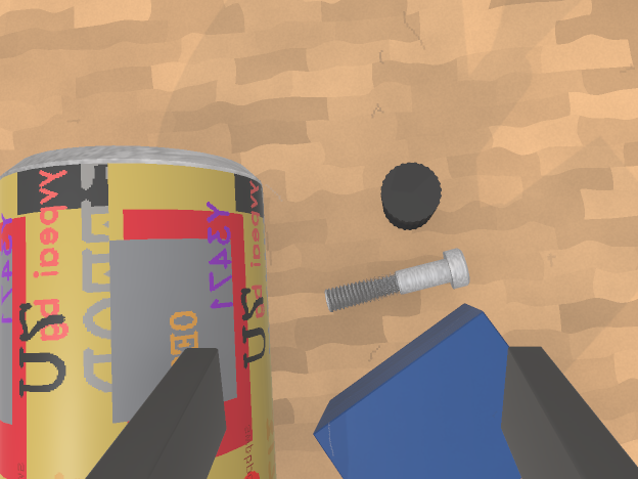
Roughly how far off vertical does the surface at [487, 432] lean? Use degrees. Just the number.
90
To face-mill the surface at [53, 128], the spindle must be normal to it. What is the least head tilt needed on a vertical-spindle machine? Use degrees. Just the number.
0
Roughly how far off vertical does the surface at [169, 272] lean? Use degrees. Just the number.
53
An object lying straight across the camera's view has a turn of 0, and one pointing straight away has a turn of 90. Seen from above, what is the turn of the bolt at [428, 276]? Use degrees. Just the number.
14
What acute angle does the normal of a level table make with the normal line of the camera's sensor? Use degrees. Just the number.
10
